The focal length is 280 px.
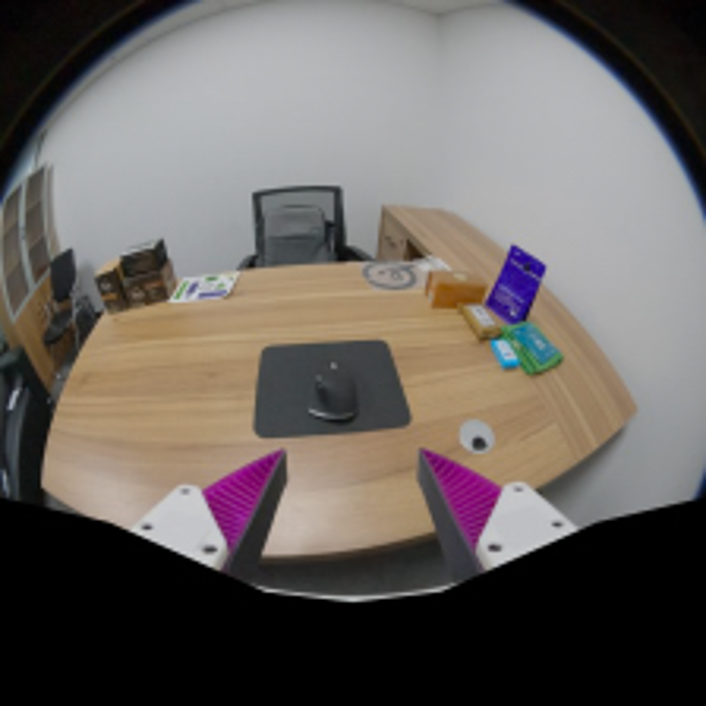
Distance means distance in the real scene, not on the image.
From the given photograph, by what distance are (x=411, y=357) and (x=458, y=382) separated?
0.109 m

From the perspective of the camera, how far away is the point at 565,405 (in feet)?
1.552

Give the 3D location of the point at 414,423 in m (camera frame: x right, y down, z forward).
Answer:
(0.101, 0.119, 0.438)

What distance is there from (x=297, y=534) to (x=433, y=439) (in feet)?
0.832

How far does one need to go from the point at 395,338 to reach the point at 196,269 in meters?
1.799

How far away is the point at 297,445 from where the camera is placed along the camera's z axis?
1.296 feet

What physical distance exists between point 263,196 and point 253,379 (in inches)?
39.37

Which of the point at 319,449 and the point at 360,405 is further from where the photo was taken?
the point at 360,405

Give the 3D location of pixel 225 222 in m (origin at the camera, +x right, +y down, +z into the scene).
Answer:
(-0.869, -0.880, 1.577)

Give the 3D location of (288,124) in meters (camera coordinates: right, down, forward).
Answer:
(-0.399, -1.393, 1.209)

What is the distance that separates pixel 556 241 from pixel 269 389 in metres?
1.157

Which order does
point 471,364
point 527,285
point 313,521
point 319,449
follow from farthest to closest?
1. point 527,285
2. point 471,364
3. point 319,449
4. point 313,521

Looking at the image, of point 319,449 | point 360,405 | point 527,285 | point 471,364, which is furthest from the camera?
point 527,285

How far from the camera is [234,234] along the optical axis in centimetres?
165.6

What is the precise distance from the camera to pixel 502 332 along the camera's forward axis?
60.6cm

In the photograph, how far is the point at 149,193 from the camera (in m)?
1.241

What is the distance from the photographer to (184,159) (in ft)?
3.846

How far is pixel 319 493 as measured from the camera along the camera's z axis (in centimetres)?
34.3

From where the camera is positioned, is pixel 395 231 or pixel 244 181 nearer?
pixel 395 231

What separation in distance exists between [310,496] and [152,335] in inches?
21.03

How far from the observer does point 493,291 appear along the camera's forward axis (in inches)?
27.20

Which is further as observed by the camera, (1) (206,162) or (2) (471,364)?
(1) (206,162)

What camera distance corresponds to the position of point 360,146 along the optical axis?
1.397 meters
